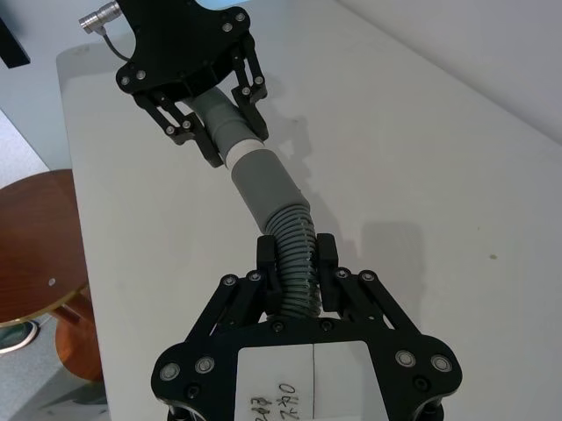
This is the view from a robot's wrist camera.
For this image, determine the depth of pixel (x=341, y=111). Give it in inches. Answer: Depth: 15.7 in.
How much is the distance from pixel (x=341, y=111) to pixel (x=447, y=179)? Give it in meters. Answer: It's about 0.144 m.
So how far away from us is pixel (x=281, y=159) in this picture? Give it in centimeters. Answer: I'd estimate 37.3 cm.
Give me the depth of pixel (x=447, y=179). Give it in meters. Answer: That's 0.322 m.
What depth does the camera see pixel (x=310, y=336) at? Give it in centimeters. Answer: It's roughly 11.7 cm from the lens.
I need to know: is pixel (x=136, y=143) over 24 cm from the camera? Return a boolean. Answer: True
